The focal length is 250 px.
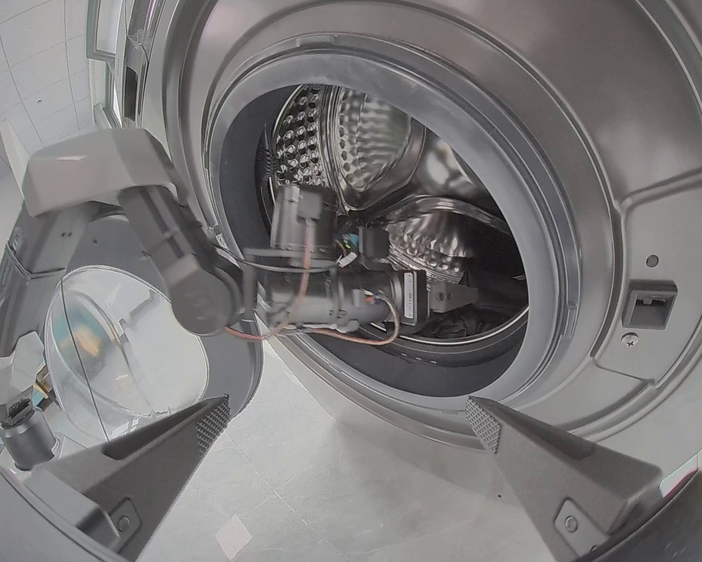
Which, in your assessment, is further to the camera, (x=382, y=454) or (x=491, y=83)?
(x=382, y=454)

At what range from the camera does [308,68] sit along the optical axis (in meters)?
0.090

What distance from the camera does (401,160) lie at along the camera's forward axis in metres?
0.386

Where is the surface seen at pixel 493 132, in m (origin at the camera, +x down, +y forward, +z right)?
(-0.050, 0.072, 0.049)

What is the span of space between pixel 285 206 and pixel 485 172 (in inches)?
5.98

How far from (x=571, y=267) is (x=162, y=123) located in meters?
0.346

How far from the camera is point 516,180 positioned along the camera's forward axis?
7.7 cm

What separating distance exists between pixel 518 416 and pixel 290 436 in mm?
700

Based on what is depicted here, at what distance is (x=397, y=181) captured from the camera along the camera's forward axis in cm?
42.1

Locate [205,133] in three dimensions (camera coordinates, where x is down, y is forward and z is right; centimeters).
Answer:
(-12.4, 17.4, -12.2)

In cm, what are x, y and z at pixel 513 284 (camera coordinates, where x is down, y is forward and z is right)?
(0.7, 30.9, 21.8)

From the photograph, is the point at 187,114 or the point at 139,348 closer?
the point at 187,114

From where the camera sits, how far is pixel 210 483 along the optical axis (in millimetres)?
545

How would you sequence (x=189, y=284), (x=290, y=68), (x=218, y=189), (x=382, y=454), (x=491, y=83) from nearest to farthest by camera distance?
(x=491, y=83), (x=290, y=68), (x=189, y=284), (x=218, y=189), (x=382, y=454)

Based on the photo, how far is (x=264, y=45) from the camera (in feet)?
0.314

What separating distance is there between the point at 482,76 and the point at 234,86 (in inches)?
5.40

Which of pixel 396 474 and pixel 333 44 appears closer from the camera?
pixel 333 44

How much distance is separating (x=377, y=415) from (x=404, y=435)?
0.175ft

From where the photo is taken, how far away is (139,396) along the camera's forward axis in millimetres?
324

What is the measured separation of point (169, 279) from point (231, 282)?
49 millimetres

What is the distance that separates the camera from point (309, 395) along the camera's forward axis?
2.362ft

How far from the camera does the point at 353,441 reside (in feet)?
1.791

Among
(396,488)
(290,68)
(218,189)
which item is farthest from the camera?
(396,488)
